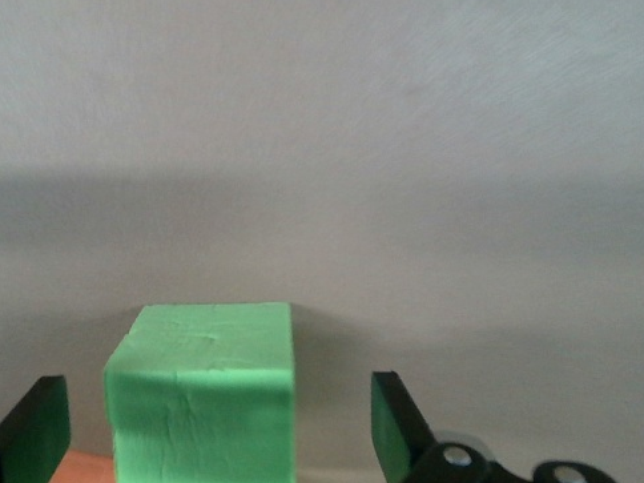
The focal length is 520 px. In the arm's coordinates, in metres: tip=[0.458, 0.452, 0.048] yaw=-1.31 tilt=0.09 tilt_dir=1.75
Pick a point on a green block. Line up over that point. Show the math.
Green block: at (197, 375)
Going straight down, the gripper lands at: (222, 379)
Offset right in the image ≈ -0.004 m
Offset up in the image ≈ 0.009 m
Image right, in the arm's axes = (cos(yaw), sin(yaw)) = (cos(-1.31), sin(-1.31)) = (0.258, -0.966)
Image up, in the arm's axes = (-sin(yaw), cos(yaw)) = (0.966, 0.258)
Move = offset right × image right + offset up × image up = -0.004 × (0.258, -0.966) + 0.009 × (0.966, 0.258) = (0.008, 0.006) m
New position = tip + move = (0.458, 0.452) + (0.008, 0.006) = (0.466, 0.458) m
Distance to move = √(0.008² + 0.006²) = 0.010 m
Lined up to begin with (within 0.02 m)? 0.010 < 0.02, so yes
